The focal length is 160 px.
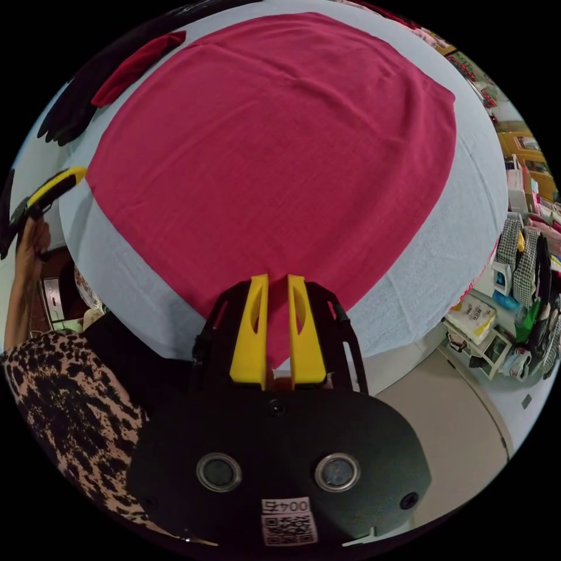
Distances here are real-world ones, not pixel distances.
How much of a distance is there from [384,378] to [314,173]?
8.884ft

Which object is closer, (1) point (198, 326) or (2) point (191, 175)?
(2) point (191, 175)

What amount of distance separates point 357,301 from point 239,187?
22.7cm

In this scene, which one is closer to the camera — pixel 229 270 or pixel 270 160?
pixel 270 160

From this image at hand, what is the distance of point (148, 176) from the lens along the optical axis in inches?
6.70

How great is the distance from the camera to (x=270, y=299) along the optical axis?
0.229 metres

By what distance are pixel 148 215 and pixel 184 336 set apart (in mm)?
225

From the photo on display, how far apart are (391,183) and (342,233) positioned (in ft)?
0.353

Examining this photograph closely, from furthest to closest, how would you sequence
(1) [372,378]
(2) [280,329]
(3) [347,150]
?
(1) [372,378] > (2) [280,329] > (3) [347,150]

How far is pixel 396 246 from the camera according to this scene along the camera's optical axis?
7.62 inches

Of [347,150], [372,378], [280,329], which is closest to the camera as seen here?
[347,150]

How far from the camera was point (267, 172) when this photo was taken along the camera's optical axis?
0.574 ft

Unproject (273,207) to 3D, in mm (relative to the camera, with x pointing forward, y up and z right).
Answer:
(191, 97, -6)

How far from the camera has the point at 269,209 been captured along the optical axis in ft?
0.628

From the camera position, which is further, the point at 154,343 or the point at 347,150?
the point at 154,343

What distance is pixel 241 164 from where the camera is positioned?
171mm

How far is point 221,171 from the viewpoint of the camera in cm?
17.4

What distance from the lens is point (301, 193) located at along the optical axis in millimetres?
182

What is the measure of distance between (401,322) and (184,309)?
386mm

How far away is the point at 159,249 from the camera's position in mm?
214

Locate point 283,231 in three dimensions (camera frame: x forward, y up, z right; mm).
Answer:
(200, 68, 7)

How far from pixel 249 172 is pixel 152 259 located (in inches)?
8.02

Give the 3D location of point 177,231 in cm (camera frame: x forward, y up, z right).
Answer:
(20.4, 7.8, -14.6)
